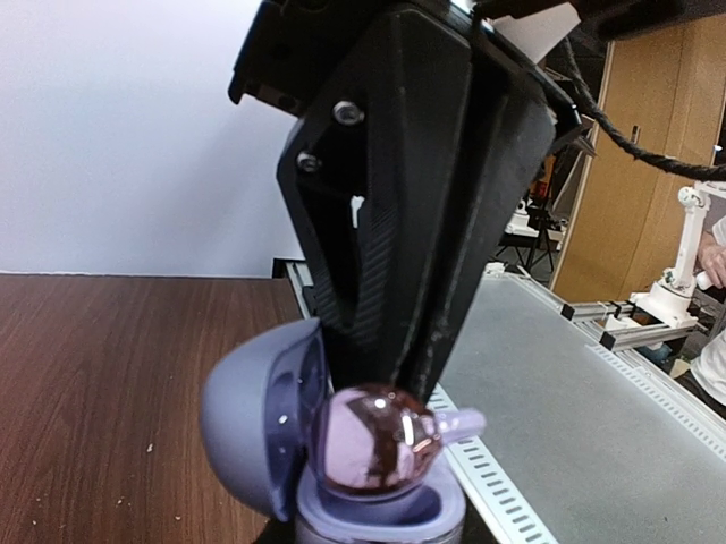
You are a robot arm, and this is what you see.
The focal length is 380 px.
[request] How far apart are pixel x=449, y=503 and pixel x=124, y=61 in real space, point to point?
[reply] 68.8 cm
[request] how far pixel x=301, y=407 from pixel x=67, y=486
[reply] 29.5 cm
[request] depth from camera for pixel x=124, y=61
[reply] 44.9 cm
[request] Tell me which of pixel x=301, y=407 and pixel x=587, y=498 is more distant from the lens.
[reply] Pixel x=587, y=498
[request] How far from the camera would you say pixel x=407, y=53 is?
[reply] 6.1 cm
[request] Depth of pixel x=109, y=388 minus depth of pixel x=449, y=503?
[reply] 25.7 cm
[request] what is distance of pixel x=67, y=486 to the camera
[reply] 20.5 cm
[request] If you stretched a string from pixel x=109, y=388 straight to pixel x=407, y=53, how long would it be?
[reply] 40.7 cm
